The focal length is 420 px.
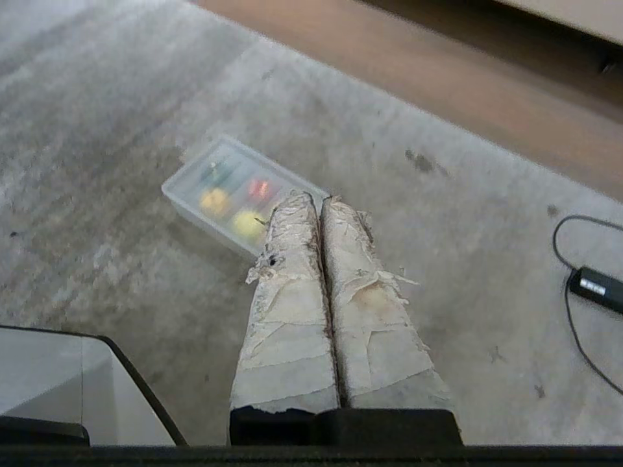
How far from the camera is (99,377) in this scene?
0.42 m

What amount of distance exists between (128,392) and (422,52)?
108.2cm

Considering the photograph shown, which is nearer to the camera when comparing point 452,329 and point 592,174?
point 452,329

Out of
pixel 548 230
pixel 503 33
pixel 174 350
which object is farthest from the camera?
pixel 503 33

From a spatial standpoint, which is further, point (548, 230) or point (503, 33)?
point (503, 33)

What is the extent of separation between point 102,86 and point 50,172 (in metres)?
0.27

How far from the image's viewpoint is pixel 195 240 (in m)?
0.79

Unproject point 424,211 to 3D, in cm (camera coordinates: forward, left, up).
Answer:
(86.3, -22.6, 4.5)

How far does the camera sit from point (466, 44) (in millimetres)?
1162

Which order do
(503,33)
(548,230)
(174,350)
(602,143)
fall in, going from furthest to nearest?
(503,33) > (602,143) > (548,230) > (174,350)

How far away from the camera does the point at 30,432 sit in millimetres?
391

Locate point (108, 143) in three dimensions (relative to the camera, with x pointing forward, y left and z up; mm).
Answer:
(889, 451, 201)

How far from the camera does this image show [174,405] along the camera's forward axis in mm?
637

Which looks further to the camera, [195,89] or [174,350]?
[195,89]

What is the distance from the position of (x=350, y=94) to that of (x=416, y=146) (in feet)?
0.70

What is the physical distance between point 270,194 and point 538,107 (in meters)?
0.73

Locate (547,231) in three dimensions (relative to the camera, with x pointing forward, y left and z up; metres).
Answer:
(0.865, -0.471, 0.003)

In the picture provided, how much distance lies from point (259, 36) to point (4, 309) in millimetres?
894

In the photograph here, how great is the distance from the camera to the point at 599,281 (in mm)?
795

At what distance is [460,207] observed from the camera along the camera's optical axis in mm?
875

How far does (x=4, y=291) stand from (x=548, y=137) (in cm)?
119.0

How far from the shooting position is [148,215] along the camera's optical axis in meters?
0.81

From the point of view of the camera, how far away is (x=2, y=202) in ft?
2.60
